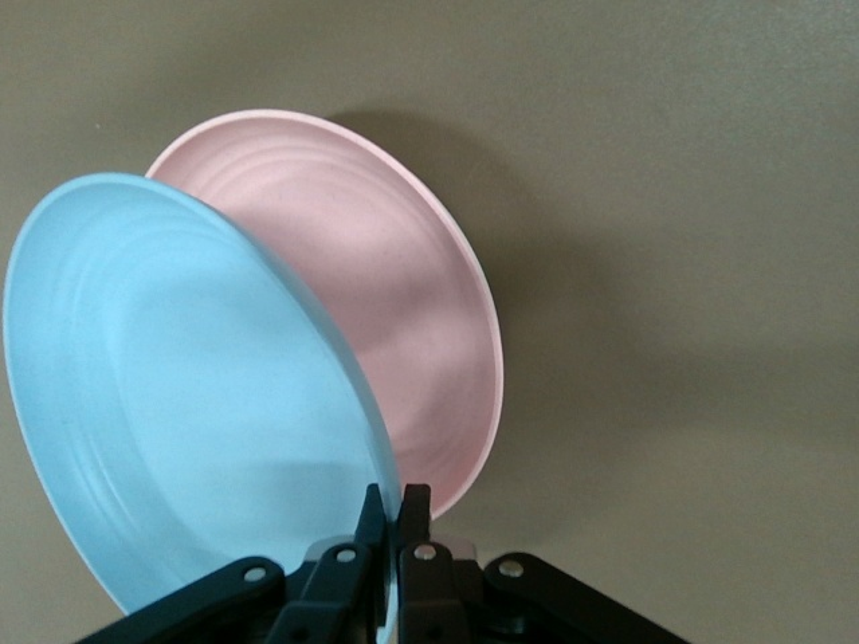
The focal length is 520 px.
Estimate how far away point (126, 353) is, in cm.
20.9
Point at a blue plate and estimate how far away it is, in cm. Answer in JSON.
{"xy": [204, 430], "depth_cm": 20.9}
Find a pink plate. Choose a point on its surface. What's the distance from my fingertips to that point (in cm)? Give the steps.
Where the fingertips would meet: pixel (398, 513), depth ≈ 16.4 cm
Pink plate: pixel (371, 240), depth ≈ 21.6 cm
Forward = object depth − fingertip depth = 21.6 − 16.4 = 5.2 cm
Right of the fingertips ≈ -1.5 cm
Down from the fingertips ≈ -9.4 cm
Total distance = √(forward² + right² + down²) = √(5.2² + (-1.5)² + (-9.4)²) = 10.8 cm
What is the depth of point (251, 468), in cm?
20.5
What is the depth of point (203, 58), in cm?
23.5
